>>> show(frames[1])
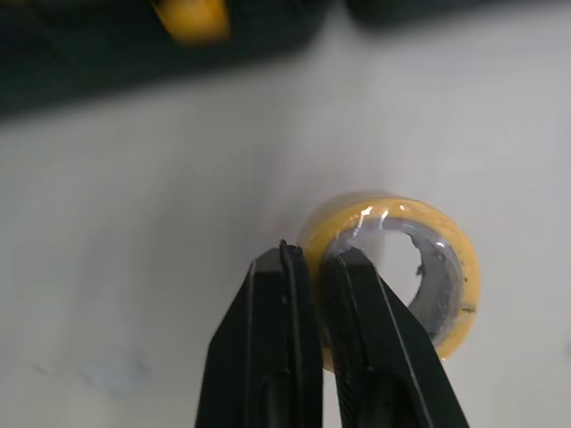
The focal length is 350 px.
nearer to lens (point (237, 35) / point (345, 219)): Point (345, 219)
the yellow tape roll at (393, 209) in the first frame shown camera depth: 0.087 meters
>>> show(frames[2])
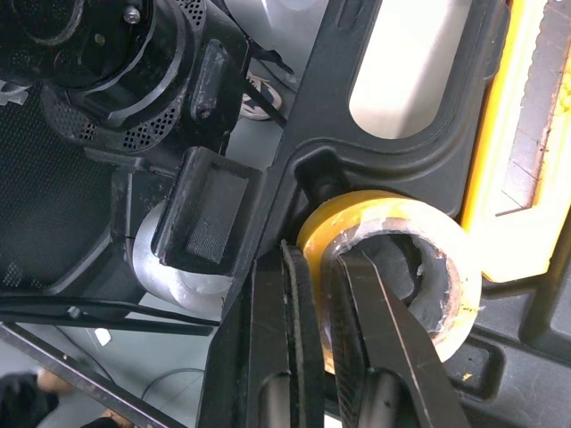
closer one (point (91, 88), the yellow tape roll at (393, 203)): The yellow tape roll at (393, 203)
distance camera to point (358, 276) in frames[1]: 0.076 meters
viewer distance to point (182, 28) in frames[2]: 0.177 meters
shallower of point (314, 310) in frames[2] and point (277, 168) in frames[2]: Point (314, 310) in frames[2]
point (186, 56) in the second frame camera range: 0.181 meters
